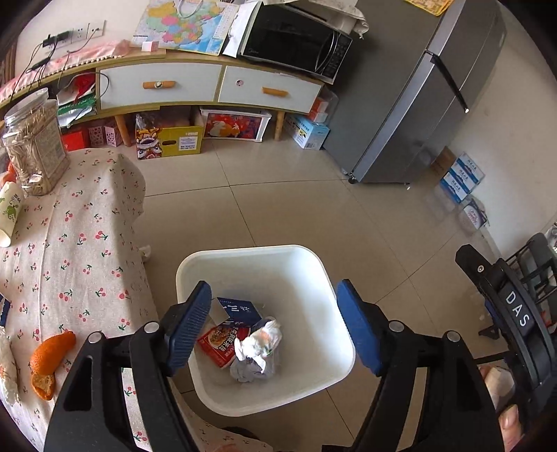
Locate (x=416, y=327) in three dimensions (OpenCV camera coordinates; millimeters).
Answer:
(550, 379, 635)

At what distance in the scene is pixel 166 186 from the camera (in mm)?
670

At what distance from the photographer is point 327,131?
3.586ft

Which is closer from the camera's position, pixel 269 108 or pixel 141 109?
pixel 141 109

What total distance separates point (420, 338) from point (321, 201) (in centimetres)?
85.3

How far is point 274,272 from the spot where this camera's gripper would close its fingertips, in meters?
0.251

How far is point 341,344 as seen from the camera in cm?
27.8

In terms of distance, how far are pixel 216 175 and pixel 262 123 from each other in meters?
0.390

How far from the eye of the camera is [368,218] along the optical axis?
0.937m

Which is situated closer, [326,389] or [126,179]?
[126,179]

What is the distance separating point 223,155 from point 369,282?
0.781 m

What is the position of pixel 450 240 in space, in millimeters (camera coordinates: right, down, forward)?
(1290, 78, 1181)

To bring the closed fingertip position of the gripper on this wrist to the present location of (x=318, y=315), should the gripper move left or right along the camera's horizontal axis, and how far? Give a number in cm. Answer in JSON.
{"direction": "right", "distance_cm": 7.4}

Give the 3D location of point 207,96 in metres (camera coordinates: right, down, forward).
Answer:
(-0.265, -0.530, 0.701)

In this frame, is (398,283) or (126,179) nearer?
(126,179)

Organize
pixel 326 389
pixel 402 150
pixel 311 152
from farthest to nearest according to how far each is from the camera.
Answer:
pixel 311 152 → pixel 402 150 → pixel 326 389

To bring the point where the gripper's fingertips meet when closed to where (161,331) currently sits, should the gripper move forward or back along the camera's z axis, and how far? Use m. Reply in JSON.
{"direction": "back", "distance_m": 0.062}

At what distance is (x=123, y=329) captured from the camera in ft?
0.497

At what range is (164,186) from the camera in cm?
66.8

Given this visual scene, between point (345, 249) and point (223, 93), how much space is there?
0.775 metres

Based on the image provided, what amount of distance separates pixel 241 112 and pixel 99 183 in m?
0.791

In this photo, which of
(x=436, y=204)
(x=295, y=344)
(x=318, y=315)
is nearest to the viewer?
(x=318, y=315)

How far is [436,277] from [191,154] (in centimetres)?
131.6

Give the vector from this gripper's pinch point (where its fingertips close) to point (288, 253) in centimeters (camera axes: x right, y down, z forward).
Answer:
(2.2, 0.3, 21.1)

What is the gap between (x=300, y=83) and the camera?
79.6 centimetres

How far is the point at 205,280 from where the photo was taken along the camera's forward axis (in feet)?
1.061

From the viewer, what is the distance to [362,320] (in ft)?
0.262
